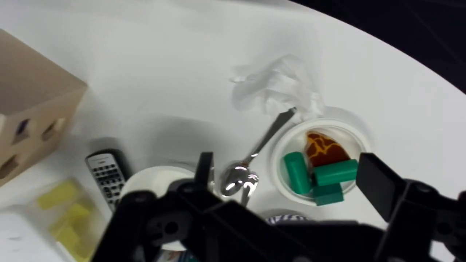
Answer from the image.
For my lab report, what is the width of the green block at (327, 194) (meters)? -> 0.026 meters.
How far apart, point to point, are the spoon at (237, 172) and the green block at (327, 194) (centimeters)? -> 13.9 centimeters.
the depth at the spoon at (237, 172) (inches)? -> 16.8 inches.
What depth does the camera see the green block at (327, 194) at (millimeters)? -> 386 millimeters.
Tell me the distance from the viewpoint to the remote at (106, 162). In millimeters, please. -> 417 millimeters.
